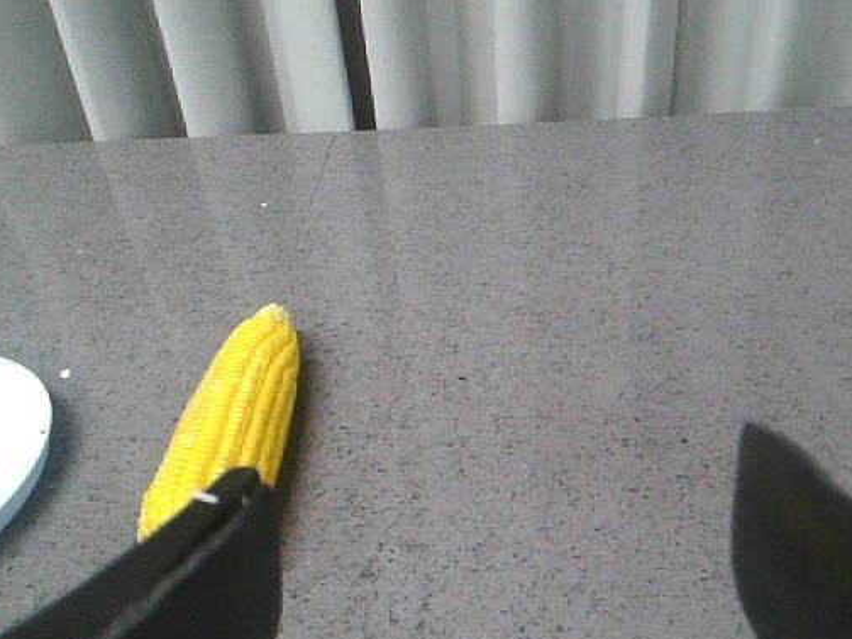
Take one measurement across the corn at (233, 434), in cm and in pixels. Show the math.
True span: about 4.9 cm
Opposite edges: (185, 411), (282, 457)
Apparent span = sqrt((282 - 185)^2 + (457 - 411)^2) = 107 px
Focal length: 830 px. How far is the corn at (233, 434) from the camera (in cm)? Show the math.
Depth = focal length * true span / apparent span = 830 * 4.9 / 107 = 38.0 cm
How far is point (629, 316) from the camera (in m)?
0.510
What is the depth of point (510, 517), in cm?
38.5
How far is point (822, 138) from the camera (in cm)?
70.6
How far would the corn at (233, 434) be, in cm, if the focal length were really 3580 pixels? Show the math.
Depth = focal length * true span / apparent span = 3580 * 4.9 / 107 = 163.9 cm
